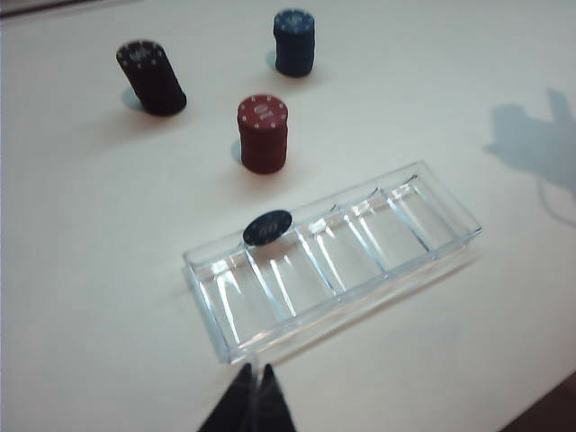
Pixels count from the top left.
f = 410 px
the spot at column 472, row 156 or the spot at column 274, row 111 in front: the spot at column 274, row 111
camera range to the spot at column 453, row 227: 325 mm
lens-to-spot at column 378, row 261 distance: 302 mm
